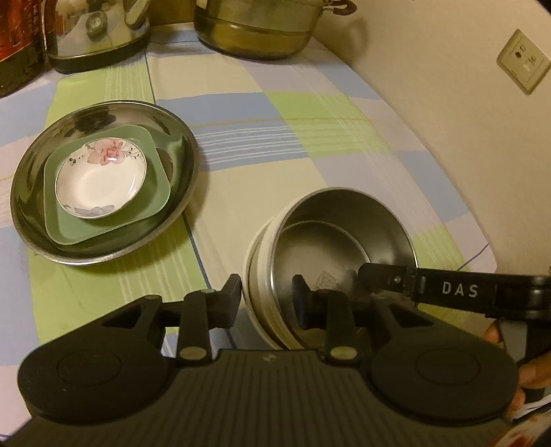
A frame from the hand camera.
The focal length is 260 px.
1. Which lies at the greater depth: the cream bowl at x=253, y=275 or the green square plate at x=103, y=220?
The green square plate.
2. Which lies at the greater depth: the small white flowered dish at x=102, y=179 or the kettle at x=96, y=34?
The kettle.
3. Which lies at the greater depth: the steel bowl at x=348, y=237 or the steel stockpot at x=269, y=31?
The steel stockpot.
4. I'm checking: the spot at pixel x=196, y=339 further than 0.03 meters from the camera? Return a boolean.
True
